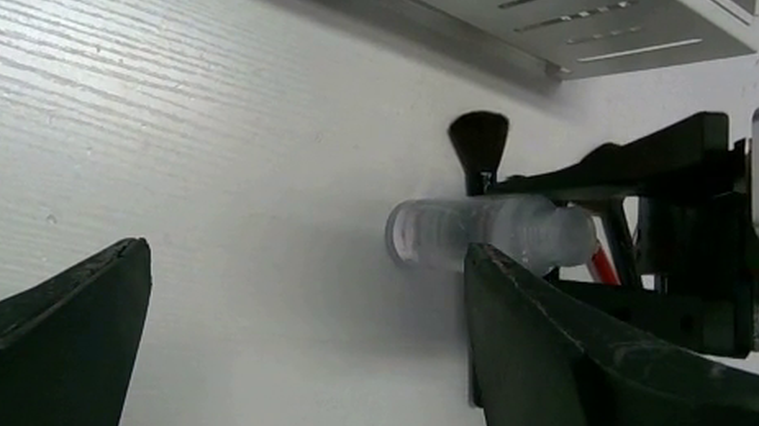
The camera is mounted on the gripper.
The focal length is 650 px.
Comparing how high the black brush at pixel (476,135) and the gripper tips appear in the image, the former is higher.
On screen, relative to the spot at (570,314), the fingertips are higher.
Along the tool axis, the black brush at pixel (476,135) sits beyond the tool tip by 198 mm.
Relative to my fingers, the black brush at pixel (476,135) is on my right.
